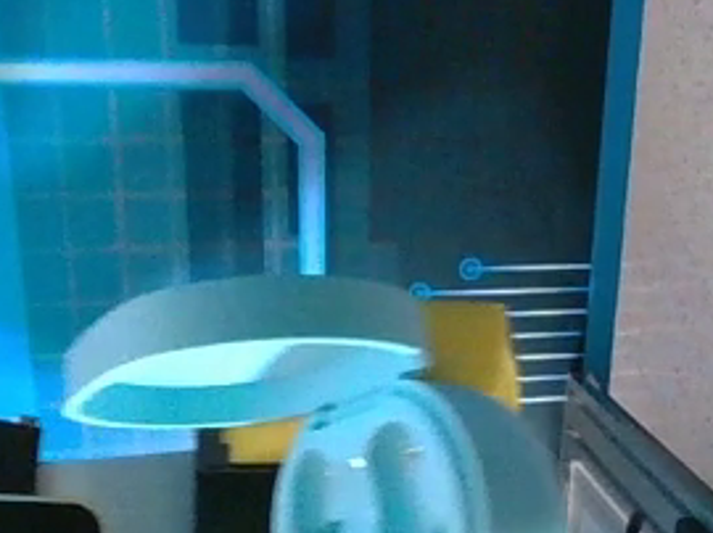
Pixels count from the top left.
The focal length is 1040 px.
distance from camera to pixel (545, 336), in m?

0.809m

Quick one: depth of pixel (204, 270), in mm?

757mm

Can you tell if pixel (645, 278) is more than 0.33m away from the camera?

yes

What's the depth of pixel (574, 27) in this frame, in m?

0.753m

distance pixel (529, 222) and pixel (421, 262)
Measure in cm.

8.8cm

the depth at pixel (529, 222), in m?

0.785m

